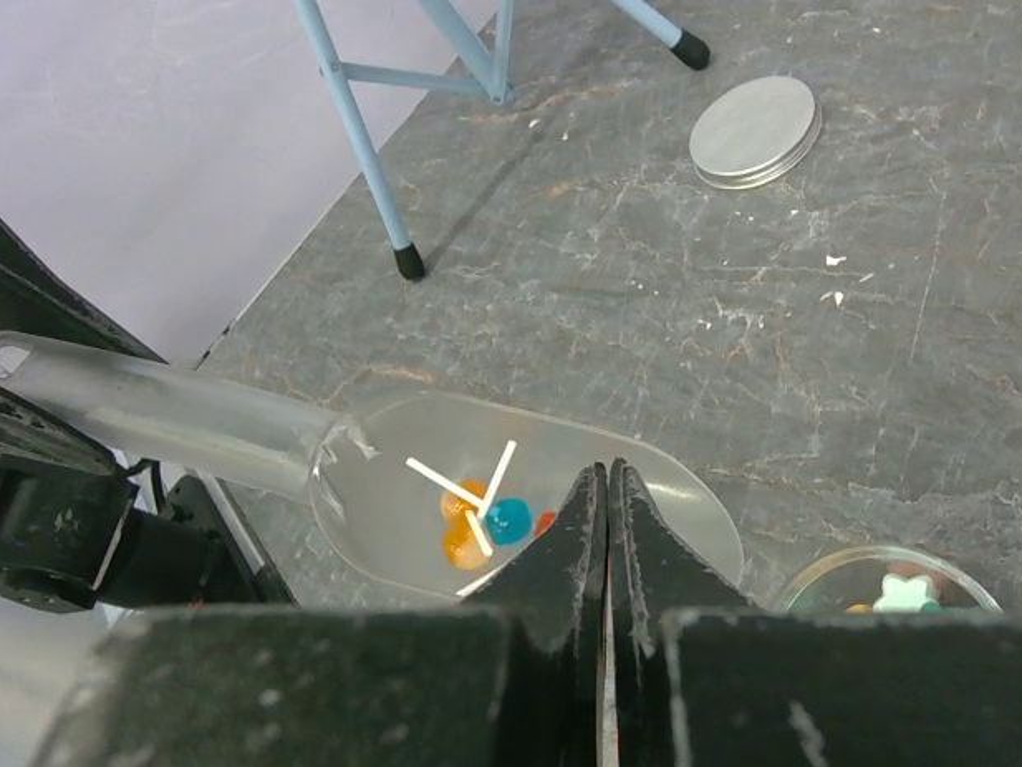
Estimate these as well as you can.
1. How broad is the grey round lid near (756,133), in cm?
8.0 centimeters
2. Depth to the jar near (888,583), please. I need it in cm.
26.7 centimeters
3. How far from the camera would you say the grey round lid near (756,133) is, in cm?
44.3 centimeters
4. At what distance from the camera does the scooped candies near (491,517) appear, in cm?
20.8 centimeters
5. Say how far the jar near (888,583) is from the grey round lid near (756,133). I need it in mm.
294 millimeters
